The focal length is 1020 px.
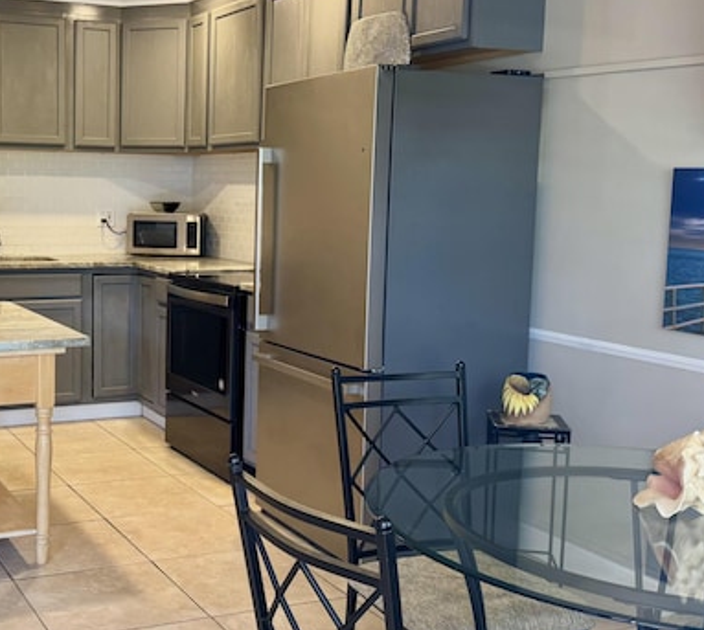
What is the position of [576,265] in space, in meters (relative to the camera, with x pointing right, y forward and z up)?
(0.80, 3.71, 0.18)

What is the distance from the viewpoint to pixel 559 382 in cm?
378

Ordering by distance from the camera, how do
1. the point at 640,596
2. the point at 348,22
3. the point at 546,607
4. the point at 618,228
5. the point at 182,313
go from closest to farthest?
the point at 640,596, the point at 546,607, the point at 618,228, the point at 348,22, the point at 182,313

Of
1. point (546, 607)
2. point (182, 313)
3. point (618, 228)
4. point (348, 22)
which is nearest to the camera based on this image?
point (546, 607)

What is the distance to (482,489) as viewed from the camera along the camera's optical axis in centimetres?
225

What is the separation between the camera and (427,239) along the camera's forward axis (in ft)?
11.7

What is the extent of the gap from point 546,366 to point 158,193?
11.9 ft

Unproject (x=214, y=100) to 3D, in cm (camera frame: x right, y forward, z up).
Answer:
(-77, 567, 120)

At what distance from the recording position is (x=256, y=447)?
4408 mm

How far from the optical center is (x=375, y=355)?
355cm

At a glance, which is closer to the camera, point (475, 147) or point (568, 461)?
point (568, 461)

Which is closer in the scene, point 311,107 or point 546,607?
point 546,607

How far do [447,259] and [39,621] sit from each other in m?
1.82

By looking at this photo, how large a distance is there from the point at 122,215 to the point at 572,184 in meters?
3.72

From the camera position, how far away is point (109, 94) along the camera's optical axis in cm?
611

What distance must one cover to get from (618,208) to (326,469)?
1.39 meters

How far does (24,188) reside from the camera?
6320 millimetres

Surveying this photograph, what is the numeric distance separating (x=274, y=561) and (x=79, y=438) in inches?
89.8

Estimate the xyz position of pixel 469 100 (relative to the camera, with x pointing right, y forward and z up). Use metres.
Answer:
(0.41, 3.59, 0.75)

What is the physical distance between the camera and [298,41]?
4.76 m

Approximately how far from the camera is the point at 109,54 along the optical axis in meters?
6.08

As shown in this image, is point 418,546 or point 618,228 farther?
point 618,228

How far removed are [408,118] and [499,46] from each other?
0.49 metres
